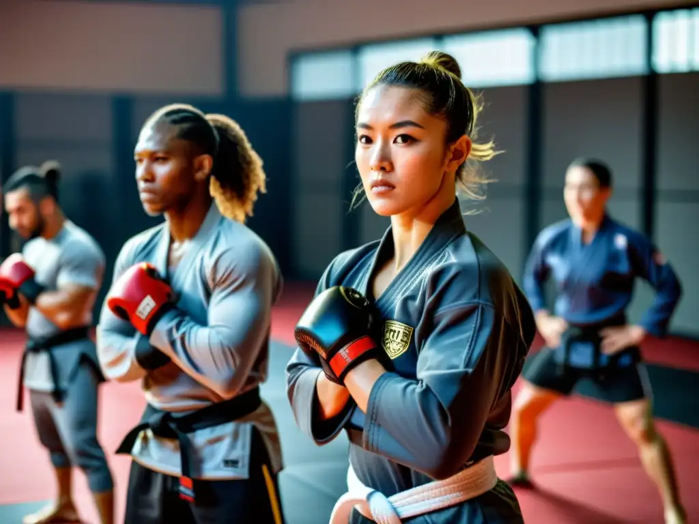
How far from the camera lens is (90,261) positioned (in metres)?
4.25

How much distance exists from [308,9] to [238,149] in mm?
10383

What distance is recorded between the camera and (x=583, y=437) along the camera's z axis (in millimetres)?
5910

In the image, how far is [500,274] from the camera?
1.82 meters

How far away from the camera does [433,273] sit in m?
1.79

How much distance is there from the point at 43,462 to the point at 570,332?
3.15m

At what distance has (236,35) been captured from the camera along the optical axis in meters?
13.8

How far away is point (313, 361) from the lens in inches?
79.0

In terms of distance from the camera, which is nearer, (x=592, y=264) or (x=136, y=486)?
(x=136, y=486)

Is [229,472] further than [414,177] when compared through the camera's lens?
Yes

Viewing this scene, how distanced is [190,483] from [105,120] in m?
9.20

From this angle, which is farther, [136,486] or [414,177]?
[136,486]

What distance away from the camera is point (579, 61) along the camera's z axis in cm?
987

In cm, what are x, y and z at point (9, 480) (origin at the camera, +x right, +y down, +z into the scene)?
(-186, 120, 500)

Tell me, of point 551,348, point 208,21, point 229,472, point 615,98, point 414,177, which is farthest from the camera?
point 208,21

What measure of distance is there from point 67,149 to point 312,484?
24.5 ft

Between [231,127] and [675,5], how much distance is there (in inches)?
274

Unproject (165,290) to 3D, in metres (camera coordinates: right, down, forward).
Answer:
(-0.54, 0.08, 2.66)

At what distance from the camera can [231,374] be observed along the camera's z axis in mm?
2633

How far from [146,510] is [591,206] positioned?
9.89 feet

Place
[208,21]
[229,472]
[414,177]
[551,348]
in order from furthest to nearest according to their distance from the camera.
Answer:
[208,21] → [551,348] → [229,472] → [414,177]

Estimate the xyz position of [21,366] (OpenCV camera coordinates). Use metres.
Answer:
(-1.55, 0.50, 4.32)

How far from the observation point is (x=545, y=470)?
521 centimetres
